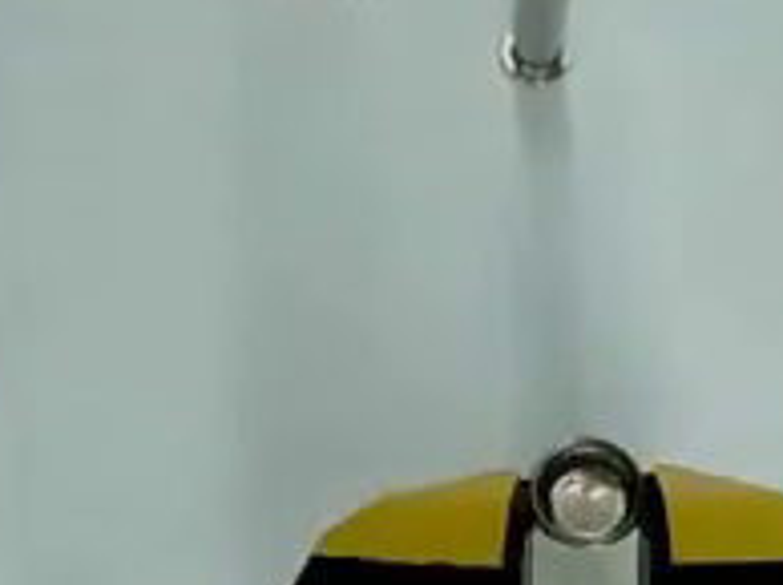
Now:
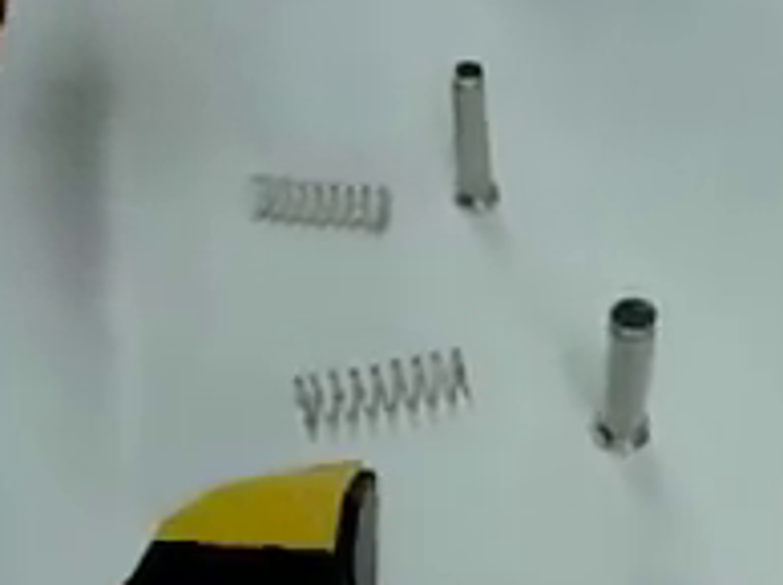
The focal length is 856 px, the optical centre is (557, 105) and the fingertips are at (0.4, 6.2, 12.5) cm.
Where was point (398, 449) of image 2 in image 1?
[288, 13]
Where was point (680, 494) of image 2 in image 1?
[576, 156]
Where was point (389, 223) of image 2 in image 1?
out of view
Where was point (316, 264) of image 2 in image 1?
out of view
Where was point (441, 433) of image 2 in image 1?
[339, 8]
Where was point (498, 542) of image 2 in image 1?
[355, 151]
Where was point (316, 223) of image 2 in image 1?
out of view
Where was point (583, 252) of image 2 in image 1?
out of view
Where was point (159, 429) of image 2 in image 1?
out of view
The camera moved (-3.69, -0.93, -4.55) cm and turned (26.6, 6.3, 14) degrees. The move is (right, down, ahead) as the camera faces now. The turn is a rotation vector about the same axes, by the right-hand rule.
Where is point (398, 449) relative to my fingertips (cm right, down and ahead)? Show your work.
Match in image 1: (288, 13)
Lens distortion: noticeable, but triangulation still works here
Without the rotation = (288, 13) rotated by (-26.6, -6.3, -14) degrees = (189, 519)
Shift in x = 189 - 398 = -209 px
Pixels from centre = 189 - 557 = -368 px
Depth = (focal length * move right - pixels from centre * move ahead) / shift = (856 * (-3.69) - (-368) * (-4.55)) / (-209) = (-3158.64 - 1674.4) / (-209) = -4833.04 / (-209) = 23.1 cm
Right of the camera ≈ -4.6 cm
Down from the camera ≈ 10.0 cm
Offset = (right, down, depth) - fingertips = (-4.6, 10.0, 23.1) - (0.4, 6.2, 12.5) = (-5.0, 3.8, 10.6) cm
Would the fingertips close on that exact spot? no
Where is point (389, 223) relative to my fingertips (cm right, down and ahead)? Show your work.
Match in image 1: out of view, so can't triangulate
Estimated depth ≈ 30.6 cm
Right of the camera = (x - centre x) * depth / focal length = (389 - 557) * 30.6 / 856 = -6.0 cm
Down from the camera = (y - centre y) * depth / focal length = (223 - 105) * 30.6 / 856 = 4.2 cm
Offset = (right, down, depth) - fingertips = (-6.0, 4.2, 30.6) - (0.4, 6.2, 12.5) = (-6.4, -2.0, 18.1) cm
Would the fingertips close on that exact spot? no
